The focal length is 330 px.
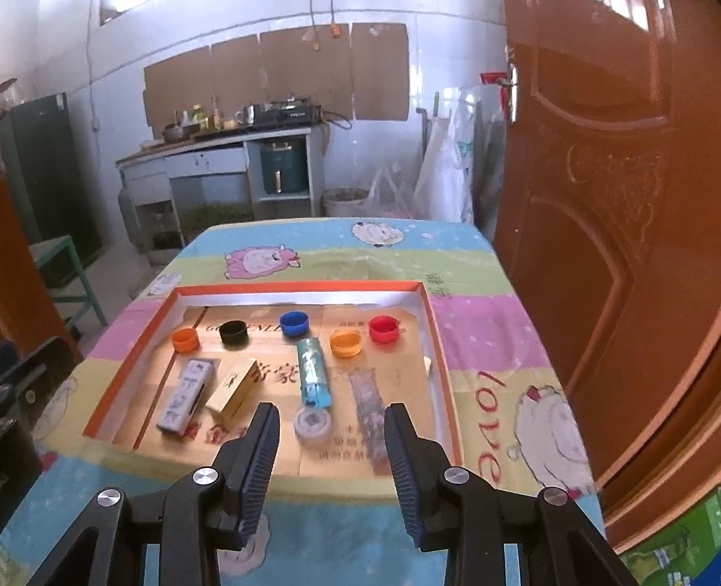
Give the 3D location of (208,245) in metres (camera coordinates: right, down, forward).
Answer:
(-0.272, -0.090, 0.557)

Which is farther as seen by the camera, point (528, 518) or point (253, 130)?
point (253, 130)

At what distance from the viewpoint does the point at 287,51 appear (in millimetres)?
1638

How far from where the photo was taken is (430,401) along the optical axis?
267 mm

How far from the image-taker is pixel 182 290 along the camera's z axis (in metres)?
0.372

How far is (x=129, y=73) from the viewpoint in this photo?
161.2 centimetres

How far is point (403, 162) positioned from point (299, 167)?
67.1 centimetres

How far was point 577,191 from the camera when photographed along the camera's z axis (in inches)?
22.49

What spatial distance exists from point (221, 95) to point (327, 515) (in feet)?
7.625

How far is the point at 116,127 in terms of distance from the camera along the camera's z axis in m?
1.830

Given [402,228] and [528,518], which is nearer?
[528,518]

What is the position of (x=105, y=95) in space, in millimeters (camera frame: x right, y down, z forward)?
(-1894, -1612, 1674)

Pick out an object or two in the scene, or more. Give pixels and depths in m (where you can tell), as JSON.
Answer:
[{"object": "counter", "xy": [233, 142], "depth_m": 1.478}, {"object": "stove", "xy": [284, 112], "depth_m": 1.428}, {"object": "table", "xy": [476, 334], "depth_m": 0.347}, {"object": "dark fridge", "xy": [48, 171]}]

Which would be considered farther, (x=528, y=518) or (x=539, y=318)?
(x=539, y=318)

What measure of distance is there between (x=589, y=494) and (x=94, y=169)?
126.41 inches

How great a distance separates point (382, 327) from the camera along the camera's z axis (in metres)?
0.341

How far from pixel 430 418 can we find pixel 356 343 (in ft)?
0.336

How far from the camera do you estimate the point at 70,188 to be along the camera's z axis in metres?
1.814
